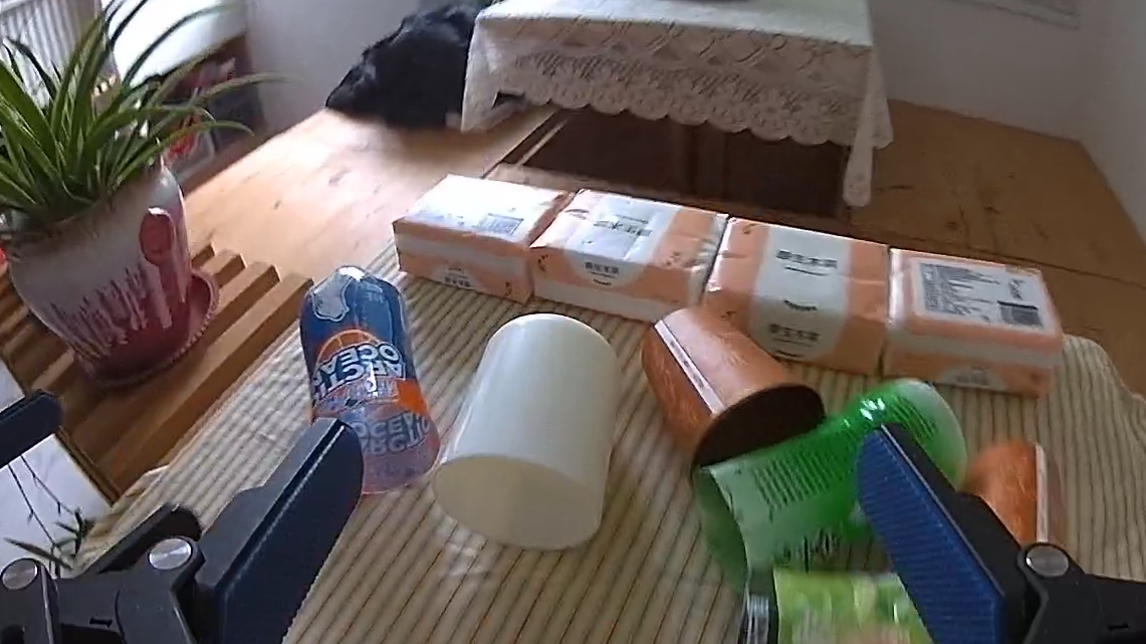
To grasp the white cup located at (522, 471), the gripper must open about 6.6 centimetres.
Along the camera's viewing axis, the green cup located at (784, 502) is 22.3 centimetres out.
